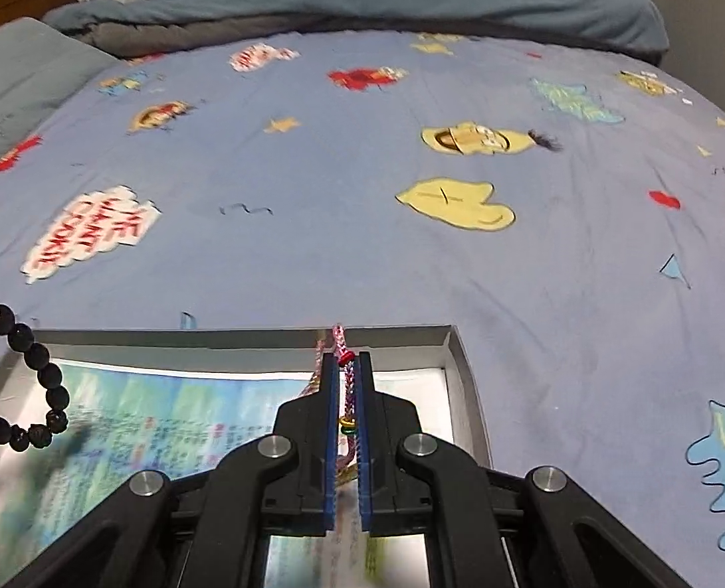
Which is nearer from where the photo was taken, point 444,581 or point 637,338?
point 444,581

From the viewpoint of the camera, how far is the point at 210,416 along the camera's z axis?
0.209 m

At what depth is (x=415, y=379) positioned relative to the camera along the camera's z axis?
214 millimetres

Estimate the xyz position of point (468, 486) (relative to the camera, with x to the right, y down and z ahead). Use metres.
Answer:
(0.020, 0.036, 0.068)

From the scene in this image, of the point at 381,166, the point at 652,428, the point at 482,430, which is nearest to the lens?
the point at 482,430

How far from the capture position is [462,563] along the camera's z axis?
0.167ft

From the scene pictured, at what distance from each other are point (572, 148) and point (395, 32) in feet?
2.170

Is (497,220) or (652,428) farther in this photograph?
(497,220)

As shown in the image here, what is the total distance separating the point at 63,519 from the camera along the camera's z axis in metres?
0.156

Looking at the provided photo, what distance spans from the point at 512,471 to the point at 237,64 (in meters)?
0.829

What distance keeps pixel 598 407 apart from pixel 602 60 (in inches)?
35.13

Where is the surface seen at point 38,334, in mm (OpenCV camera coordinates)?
(-227, 33, 220)

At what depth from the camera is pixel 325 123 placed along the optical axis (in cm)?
47.7

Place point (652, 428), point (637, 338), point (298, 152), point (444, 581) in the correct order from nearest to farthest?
1. point (444, 581)
2. point (652, 428)
3. point (637, 338)
4. point (298, 152)

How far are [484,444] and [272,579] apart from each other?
0.110 m

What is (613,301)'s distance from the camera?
0.246 meters

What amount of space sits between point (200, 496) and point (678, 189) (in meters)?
0.489

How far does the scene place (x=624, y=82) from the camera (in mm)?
596

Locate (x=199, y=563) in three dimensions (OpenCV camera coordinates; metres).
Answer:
(-0.024, 0.042, 0.049)

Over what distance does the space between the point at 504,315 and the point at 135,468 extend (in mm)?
236

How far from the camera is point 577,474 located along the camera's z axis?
0.168 m

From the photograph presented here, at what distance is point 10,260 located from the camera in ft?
1.052

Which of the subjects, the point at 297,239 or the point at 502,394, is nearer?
the point at 502,394
